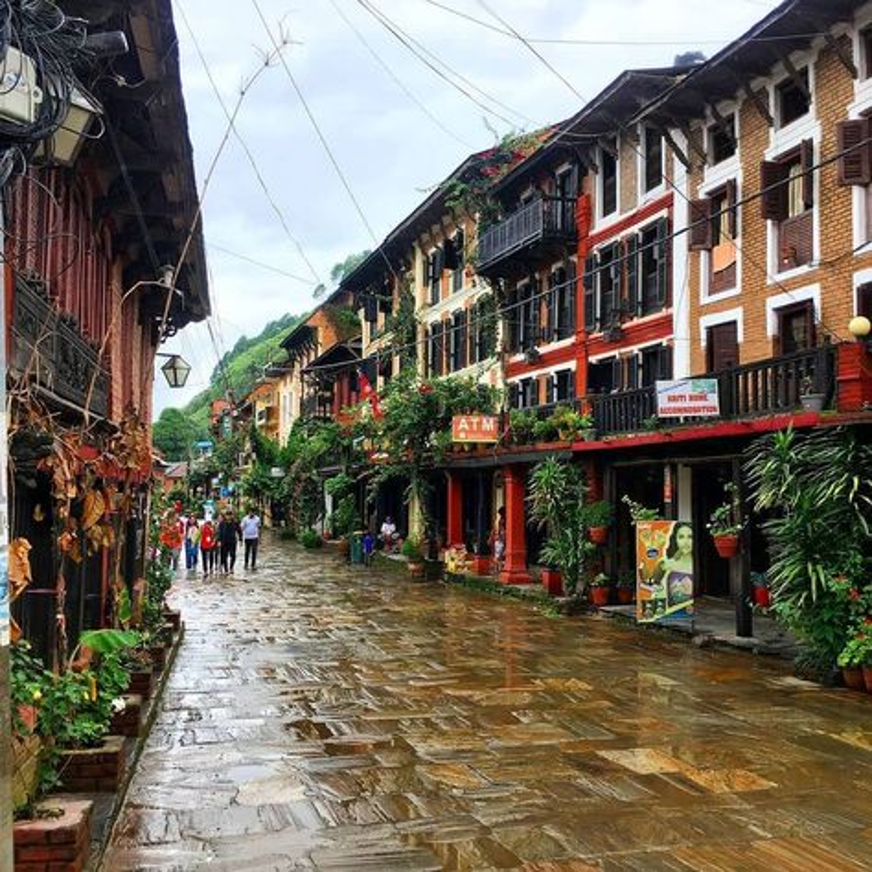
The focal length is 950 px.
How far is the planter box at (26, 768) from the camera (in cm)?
462.1
